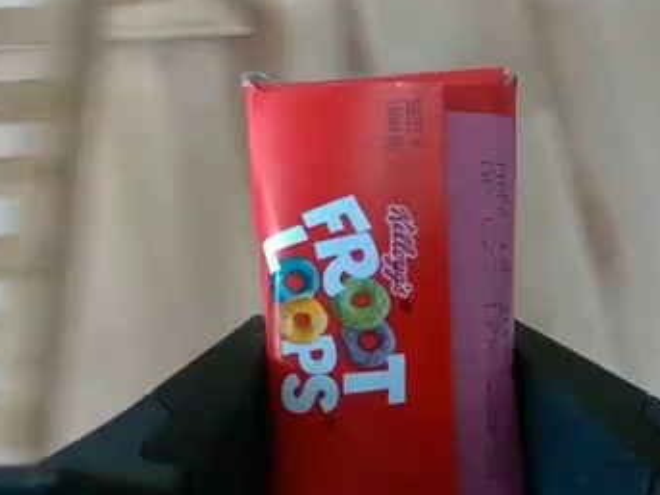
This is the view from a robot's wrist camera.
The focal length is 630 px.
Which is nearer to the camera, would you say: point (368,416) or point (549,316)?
point (368,416)
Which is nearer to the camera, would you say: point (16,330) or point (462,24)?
point (16,330)
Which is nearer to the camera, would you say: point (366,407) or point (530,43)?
point (366,407)
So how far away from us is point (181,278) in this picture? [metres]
0.363
